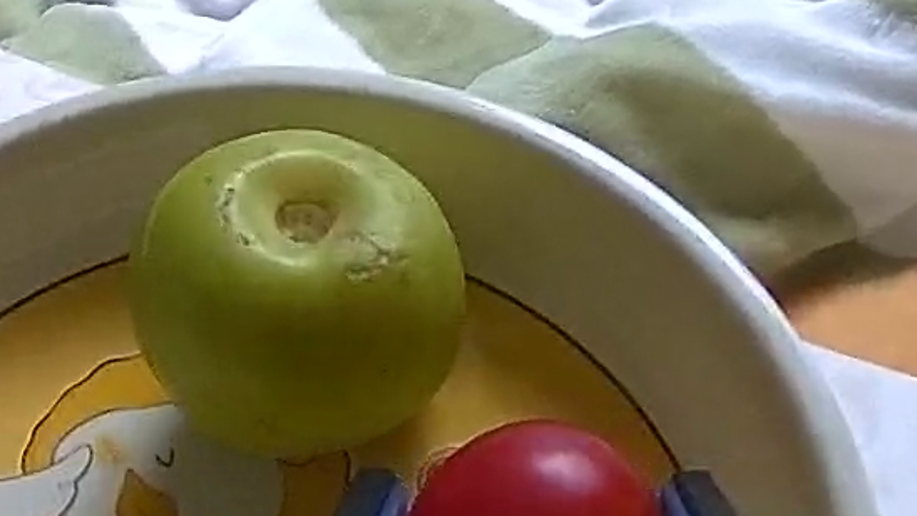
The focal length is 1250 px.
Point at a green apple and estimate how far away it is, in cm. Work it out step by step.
Location: (300, 267)
Endpoints: (255, 134), (337, 448)
Size in the image = √((337 - 255)² + (448 - 134)²) = 325 px
Actual size ≈ 4.8 cm
Depth = focal length × actual size / size in the image = 1250 × 4.8 / 325 = 18.5 cm
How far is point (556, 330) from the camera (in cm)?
20.9
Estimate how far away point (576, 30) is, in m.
0.507
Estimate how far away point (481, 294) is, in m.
0.216
